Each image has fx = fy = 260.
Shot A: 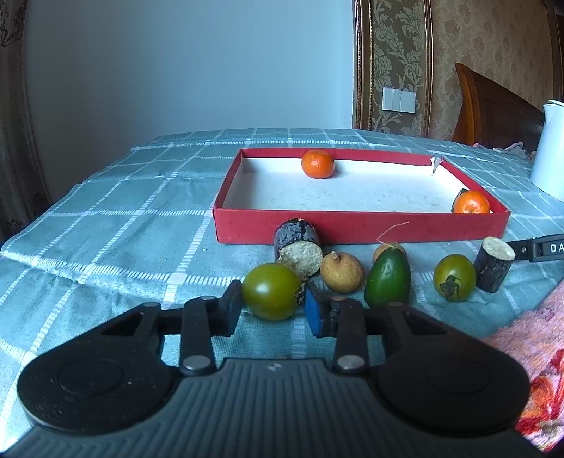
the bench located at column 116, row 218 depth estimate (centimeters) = 26.7
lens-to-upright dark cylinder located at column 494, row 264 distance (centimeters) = 14.5
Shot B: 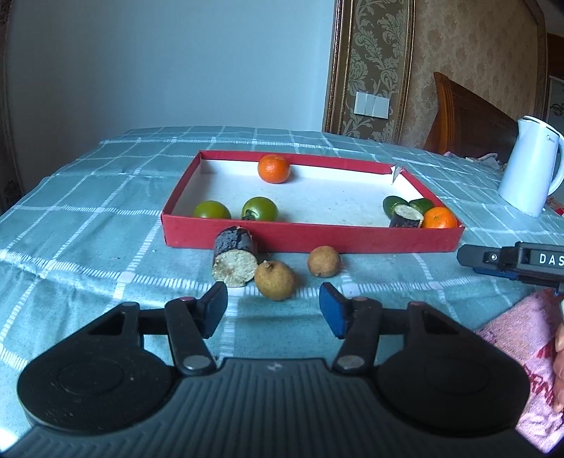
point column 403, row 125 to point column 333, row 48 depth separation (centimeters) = 25.5
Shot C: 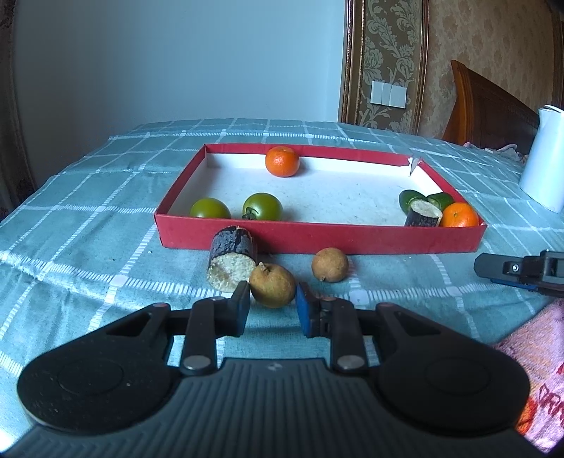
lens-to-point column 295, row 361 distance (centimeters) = 6.1
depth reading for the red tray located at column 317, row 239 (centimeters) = 20.1
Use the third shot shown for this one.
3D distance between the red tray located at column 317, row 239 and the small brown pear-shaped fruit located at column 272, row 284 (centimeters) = 6.5
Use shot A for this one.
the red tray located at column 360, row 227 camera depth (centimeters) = 20.6
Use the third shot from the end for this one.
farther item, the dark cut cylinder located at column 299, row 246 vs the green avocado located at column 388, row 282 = dark cut cylinder
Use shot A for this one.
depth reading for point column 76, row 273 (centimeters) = 18.1
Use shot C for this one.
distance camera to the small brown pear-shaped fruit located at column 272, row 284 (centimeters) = 15.1
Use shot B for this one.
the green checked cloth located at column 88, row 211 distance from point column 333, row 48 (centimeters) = 88.6
